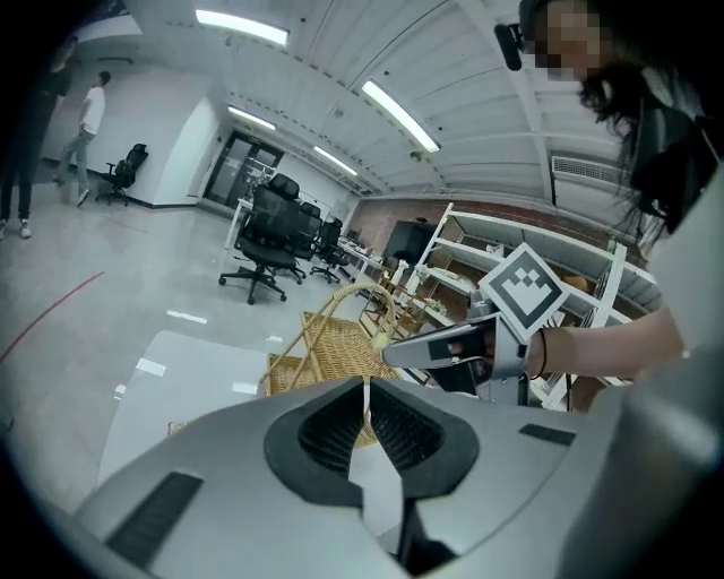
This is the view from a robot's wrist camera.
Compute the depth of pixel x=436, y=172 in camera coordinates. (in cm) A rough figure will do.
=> It's about 269 cm away.
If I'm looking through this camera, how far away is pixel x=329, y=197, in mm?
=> It's roughly 5012 mm from the lens.
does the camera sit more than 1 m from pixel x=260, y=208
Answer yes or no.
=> yes
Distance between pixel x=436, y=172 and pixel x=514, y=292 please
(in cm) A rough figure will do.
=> Looks like 364 cm.
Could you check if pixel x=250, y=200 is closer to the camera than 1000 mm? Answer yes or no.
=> no
